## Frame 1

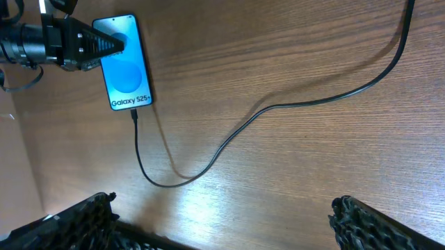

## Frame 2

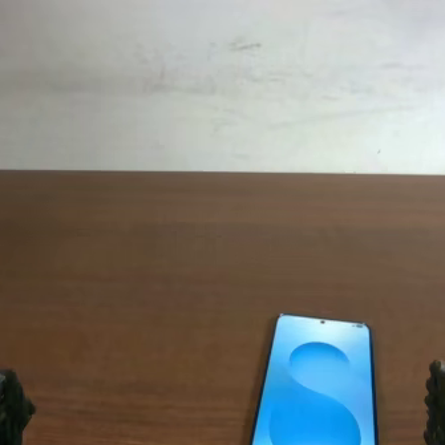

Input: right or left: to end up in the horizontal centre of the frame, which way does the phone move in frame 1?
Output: Right.
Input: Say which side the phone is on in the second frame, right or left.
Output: Right.
